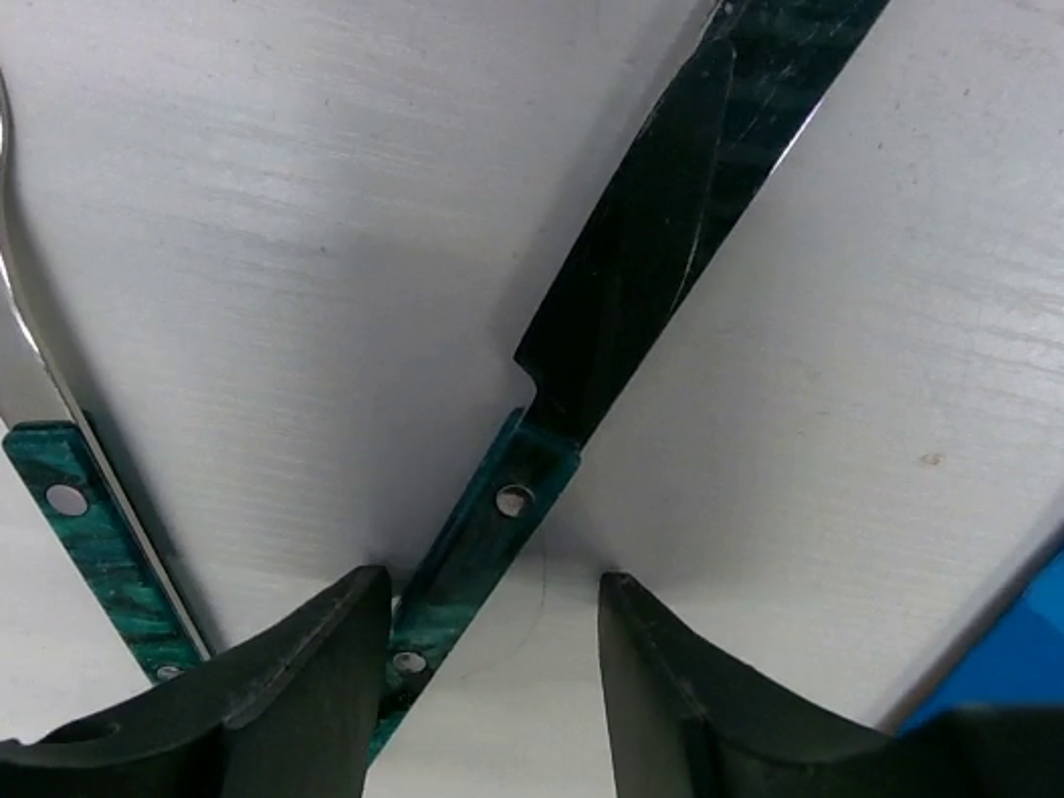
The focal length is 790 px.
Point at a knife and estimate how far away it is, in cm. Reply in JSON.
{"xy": [766, 59], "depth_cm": 9.1}
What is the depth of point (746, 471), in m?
0.13
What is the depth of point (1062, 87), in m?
0.09
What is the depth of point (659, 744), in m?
0.09
